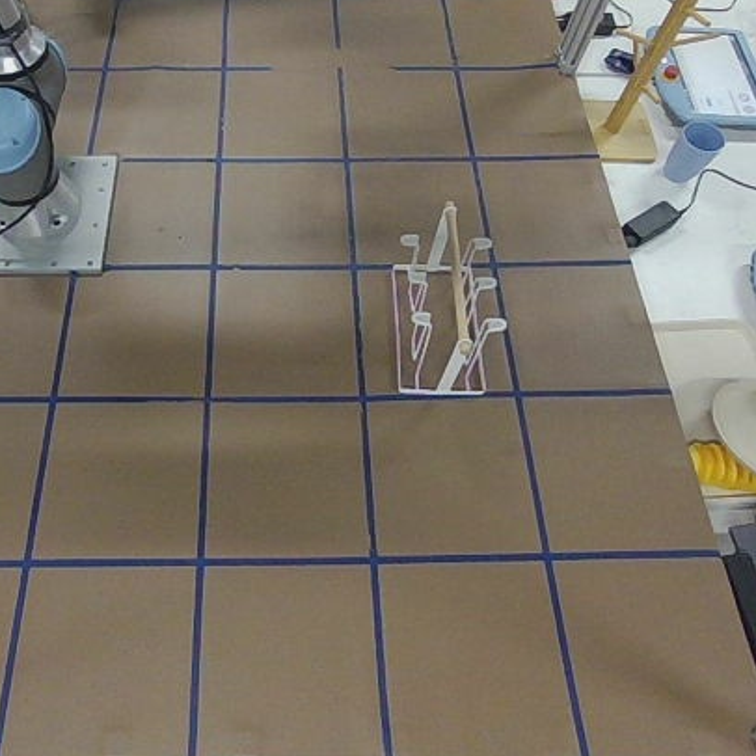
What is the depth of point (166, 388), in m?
1.070
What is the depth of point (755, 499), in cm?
105.2
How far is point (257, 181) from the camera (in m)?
1.274
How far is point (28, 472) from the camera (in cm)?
100.7
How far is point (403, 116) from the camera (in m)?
1.351
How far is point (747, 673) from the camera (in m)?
0.872
